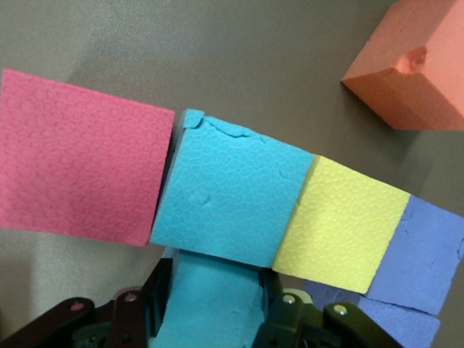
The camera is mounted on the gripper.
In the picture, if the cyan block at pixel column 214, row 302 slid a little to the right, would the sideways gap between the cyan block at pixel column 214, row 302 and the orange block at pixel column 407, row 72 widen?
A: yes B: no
B
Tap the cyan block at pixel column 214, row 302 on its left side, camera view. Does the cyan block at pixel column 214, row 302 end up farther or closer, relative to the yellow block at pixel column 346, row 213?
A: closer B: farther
A
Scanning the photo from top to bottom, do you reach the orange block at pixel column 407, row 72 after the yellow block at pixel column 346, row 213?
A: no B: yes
A
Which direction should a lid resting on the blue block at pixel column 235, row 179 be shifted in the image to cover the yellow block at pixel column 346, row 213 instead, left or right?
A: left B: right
B
